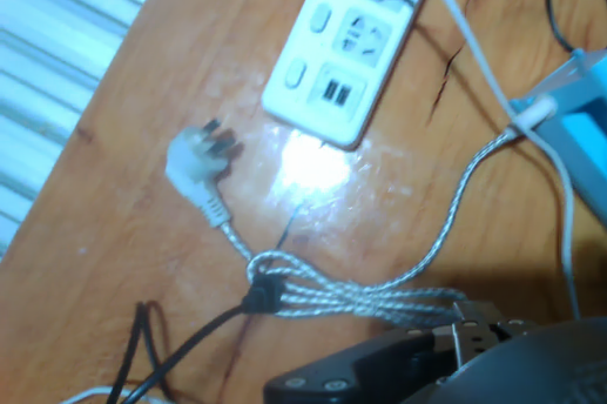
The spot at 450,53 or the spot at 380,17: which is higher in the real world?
the spot at 380,17
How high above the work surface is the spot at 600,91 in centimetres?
8.5 cm
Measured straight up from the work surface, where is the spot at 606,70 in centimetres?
9.1 cm
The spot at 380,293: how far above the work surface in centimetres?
1.6 cm
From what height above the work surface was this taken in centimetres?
38.9 cm
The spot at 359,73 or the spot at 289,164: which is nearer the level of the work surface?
the spot at 289,164
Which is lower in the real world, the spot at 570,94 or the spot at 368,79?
the spot at 368,79
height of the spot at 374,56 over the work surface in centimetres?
3.2 cm
